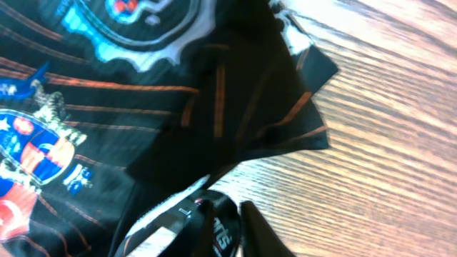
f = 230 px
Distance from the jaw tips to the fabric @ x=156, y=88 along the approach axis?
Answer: 1.1 inches
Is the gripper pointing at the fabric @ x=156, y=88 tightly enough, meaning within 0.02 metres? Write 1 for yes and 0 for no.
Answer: 0
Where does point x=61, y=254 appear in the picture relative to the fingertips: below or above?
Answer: below
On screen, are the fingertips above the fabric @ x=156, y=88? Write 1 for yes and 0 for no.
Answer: 0
